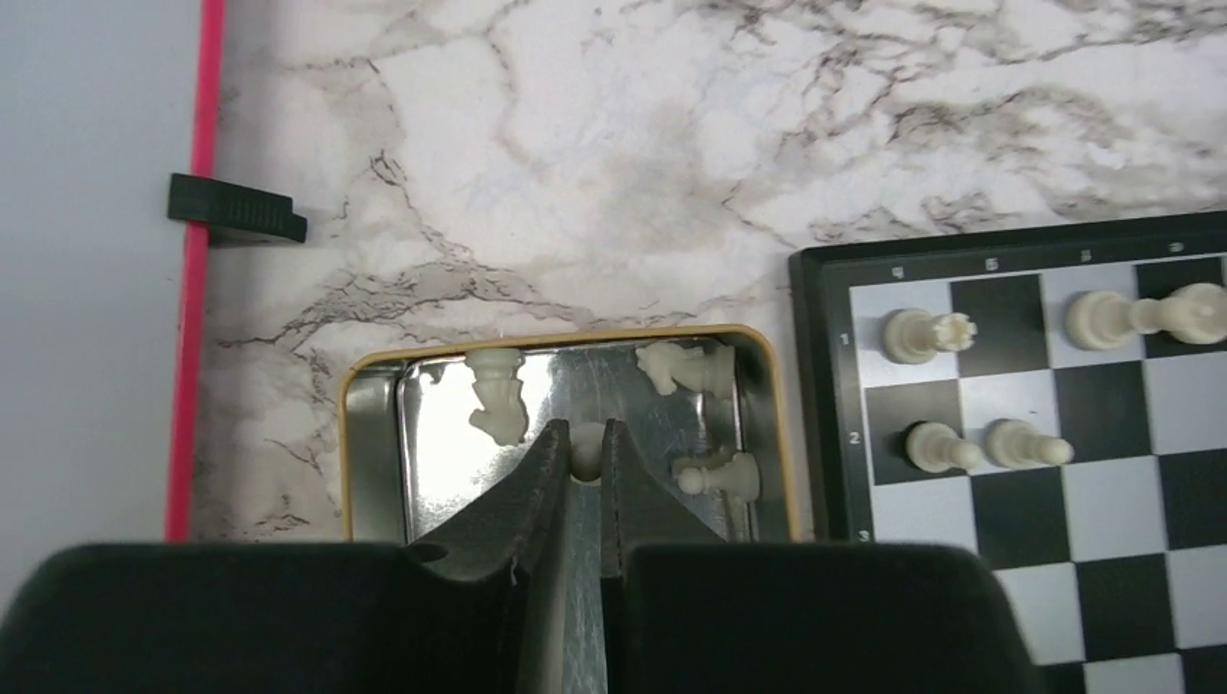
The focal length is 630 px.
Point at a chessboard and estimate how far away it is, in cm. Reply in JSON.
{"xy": [1097, 531], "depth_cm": 20.3}
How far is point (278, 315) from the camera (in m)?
0.210
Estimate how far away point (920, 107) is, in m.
0.222
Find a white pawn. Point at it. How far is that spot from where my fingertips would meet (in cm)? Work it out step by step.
Where the fingertips would meet: at (588, 434), depth ≈ 14.9 cm
White pawn: at (939, 451), depth ≈ 18.9 cm
Forward = object depth - fingertip depth = 18.9 - 14.9 = 4.0 cm
Right of the fingertips ≈ 10.4 cm
Down from the fingertips ≈ 1.1 cm
Distance = sqrt(forward^2 + right^2 + down^2) = sqrt(4.0^2 + 10.4^2 + 1.1^2) = 11.2 cm
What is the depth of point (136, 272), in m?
0.173
